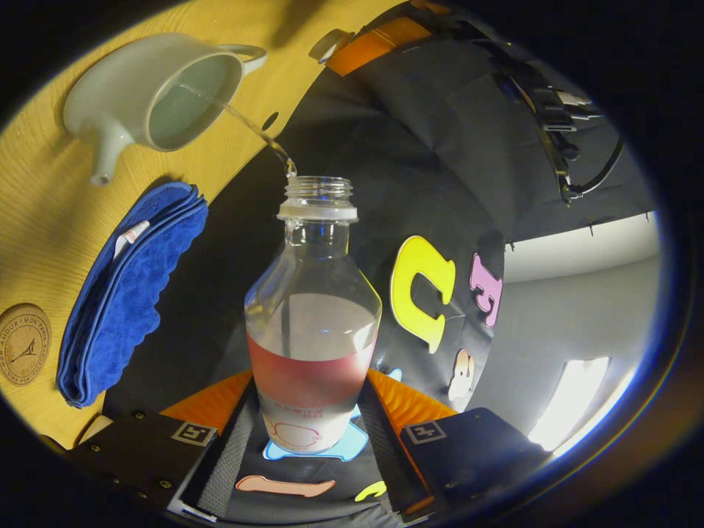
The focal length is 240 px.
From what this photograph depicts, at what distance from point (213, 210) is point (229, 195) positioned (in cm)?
5.4

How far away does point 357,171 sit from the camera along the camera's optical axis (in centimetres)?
52.9

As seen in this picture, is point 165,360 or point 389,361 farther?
point 389,361

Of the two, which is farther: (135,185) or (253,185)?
(253,185)

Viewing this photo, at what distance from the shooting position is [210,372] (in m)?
0.310

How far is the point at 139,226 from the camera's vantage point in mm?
149

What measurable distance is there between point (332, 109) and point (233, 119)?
13.66 inches

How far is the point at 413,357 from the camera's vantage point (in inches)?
23.14

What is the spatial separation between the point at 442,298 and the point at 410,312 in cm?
17.7

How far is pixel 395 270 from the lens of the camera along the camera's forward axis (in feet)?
1.909

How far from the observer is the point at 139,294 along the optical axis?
0.179 m

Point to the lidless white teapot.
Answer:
(130, 94)

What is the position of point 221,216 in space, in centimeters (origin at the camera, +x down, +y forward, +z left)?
(-10.7, 39.5, 24.9)

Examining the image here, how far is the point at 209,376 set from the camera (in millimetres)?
307

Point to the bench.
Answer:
(28, 220)

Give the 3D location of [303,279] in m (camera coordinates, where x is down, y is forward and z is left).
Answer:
(0.006, 0.081, 0.017)

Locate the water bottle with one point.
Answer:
(312, 322)

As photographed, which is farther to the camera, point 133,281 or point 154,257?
point 154,257

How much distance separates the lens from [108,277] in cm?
12.1

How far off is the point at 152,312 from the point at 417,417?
0.321 metres

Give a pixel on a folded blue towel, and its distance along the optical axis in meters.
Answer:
(130, 292), 0.160 meters

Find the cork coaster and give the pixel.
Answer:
[21,343]
